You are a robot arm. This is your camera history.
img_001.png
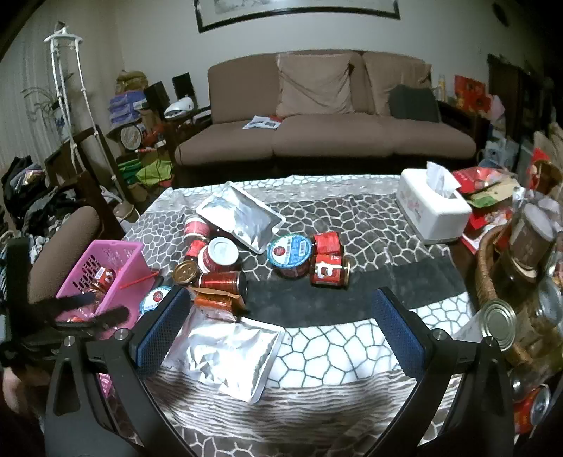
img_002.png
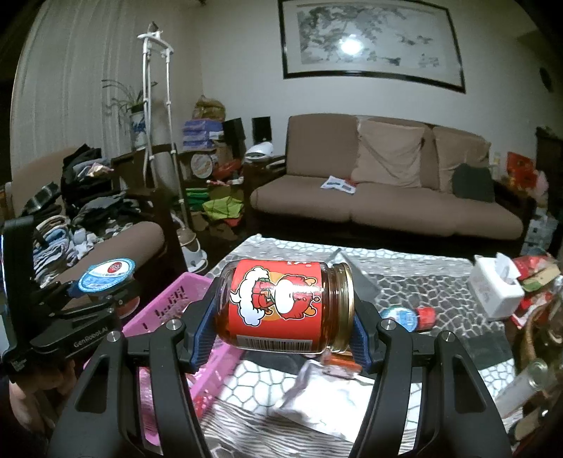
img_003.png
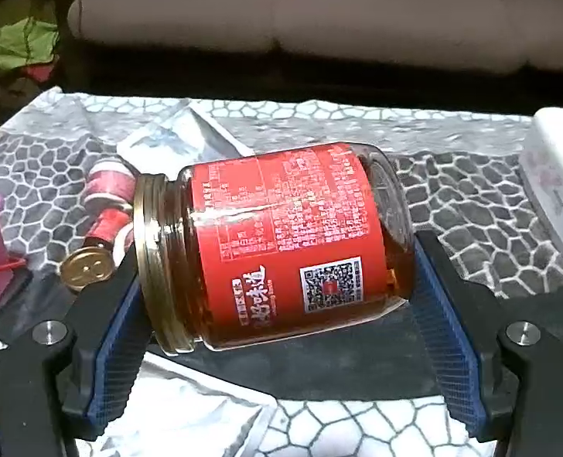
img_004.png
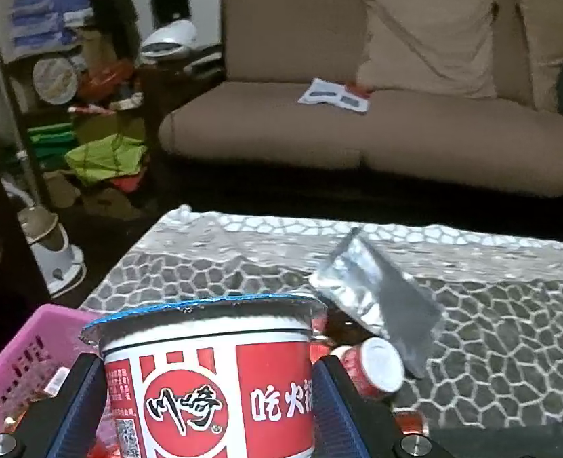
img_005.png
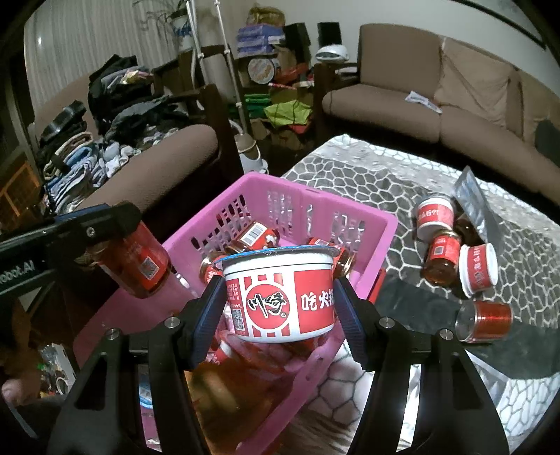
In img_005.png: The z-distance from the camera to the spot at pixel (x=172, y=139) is 70.8 cm.
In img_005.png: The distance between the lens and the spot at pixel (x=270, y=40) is 123.9 cm.
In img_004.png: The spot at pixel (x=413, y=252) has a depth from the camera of 62.1 cm.
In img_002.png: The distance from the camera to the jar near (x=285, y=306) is 8.8 cm.
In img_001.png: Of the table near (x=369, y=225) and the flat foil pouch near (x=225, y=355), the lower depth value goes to the flat foil pouch.
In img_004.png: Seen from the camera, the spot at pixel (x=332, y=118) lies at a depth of 119.0 cm.
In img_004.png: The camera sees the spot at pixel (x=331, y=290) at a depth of 44.6 cm.
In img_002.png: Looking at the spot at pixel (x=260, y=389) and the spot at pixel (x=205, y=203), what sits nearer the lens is the spot at pixel (x=260, y=389).
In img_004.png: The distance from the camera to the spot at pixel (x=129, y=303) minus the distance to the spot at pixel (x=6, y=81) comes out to -52.3 cm.
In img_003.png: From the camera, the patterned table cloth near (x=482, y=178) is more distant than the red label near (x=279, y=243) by 45.0 cm.
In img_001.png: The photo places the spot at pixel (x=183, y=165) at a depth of 119.3 cm.
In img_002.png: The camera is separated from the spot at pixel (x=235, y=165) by 168.0 cm.
